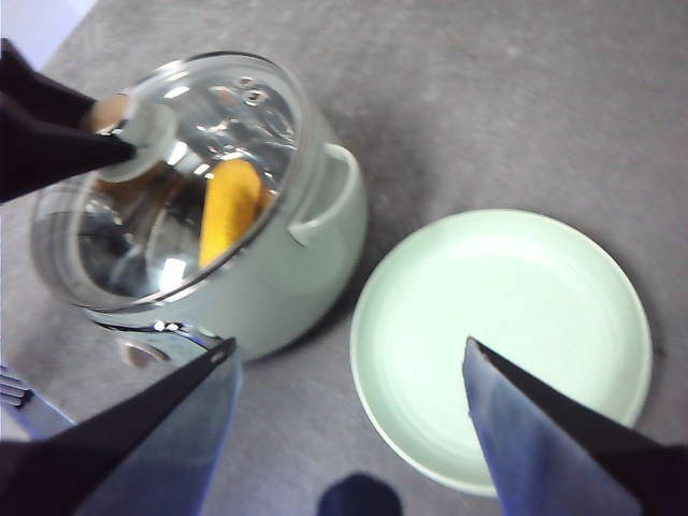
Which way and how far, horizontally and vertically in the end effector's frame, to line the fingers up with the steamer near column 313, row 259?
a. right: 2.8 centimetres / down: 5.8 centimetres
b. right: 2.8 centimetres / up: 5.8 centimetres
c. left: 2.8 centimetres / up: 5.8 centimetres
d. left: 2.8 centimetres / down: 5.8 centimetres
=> d
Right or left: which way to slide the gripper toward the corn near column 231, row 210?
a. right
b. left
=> b
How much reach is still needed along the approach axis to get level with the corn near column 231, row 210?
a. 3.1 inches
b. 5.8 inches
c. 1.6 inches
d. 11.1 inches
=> d
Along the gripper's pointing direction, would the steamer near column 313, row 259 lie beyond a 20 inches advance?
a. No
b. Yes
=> a
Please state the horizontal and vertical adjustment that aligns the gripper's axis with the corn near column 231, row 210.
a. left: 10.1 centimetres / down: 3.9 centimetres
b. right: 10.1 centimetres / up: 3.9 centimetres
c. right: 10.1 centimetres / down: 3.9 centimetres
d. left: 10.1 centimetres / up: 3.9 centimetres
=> a
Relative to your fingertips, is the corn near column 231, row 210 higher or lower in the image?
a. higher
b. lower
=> a
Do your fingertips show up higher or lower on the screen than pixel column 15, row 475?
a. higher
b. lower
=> a
